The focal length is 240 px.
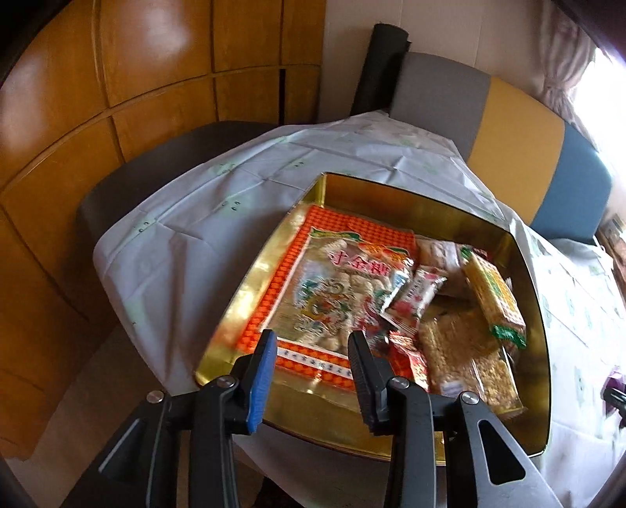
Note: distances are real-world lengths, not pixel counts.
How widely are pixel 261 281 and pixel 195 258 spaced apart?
9.0 centimetres

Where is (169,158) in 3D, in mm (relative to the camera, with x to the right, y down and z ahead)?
(-327, -264, 441)

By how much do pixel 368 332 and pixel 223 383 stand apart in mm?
132

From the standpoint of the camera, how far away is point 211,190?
1.071ft

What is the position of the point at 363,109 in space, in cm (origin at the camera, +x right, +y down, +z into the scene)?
(24.0, -74.6, 89.3)

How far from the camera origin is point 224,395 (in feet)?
0.22

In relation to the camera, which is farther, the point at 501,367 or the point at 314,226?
the point at 314,226

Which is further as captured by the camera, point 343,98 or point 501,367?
point 343,98

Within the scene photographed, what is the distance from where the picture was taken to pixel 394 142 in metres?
0.52

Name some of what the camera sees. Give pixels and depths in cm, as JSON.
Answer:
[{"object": "rice bar", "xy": [465, 351], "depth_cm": 15.5}, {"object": "gold tin", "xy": [395, 203], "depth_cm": 27.7}, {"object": "red candy", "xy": [409, 361], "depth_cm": 15.5}, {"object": "big orange bag", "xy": [324, 289], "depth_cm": 21.4}, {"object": "cracker pack", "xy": [495, 296], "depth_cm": 15.6}]

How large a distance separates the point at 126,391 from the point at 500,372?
0.97m

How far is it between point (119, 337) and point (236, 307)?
0.90m

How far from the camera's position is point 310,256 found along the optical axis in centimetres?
23.8

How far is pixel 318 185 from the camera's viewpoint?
0.28 meters

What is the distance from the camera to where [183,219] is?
0.925 ft

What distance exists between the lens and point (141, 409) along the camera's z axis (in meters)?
0.06

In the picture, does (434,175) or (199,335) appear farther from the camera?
(434,175)

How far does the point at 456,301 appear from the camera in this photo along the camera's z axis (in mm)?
197
